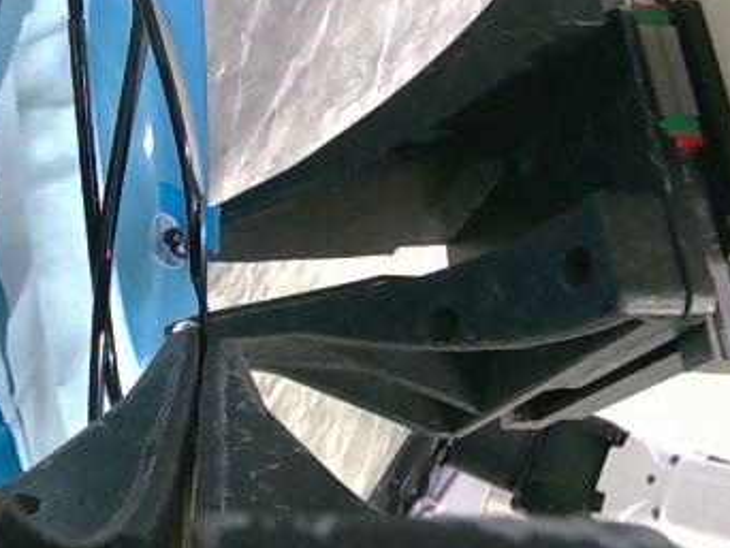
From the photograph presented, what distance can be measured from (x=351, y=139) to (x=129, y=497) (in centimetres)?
13.2

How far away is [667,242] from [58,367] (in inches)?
4.48

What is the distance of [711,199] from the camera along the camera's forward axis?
15.4 cm

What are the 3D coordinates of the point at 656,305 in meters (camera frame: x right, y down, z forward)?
(0.045, 0.005, 0.139)

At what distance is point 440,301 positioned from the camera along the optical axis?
17.0 centimetres

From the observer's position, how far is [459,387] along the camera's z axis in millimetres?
203

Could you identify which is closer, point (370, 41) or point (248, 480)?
point (248, 480)

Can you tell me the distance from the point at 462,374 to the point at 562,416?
1.15 inches

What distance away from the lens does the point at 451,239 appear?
0.240 metres

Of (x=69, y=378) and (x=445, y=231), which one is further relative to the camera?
(x=445, y=231)

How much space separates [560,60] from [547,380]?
0.206 ft

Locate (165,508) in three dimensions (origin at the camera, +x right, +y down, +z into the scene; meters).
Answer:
(-0.018, 0.021, 0.074)

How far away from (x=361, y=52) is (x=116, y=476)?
0.261 meters

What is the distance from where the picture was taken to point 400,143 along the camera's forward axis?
0.615ft

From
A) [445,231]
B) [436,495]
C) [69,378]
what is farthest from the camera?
[436,495]

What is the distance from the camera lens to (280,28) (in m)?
0.259

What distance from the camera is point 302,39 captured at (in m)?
0.273

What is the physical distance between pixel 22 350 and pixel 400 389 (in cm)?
9.9

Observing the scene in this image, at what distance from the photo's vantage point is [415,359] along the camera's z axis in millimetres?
200

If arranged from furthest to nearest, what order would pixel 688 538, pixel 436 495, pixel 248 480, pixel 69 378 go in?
1. pixel 436 495
2. pixel 688 538
3. pixel 69 378
4. pixel 248 480

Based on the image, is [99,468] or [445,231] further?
[445,231]

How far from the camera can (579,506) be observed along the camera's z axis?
59.7 centimetres

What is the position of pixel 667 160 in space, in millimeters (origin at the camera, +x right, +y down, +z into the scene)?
(50, -19, 149)
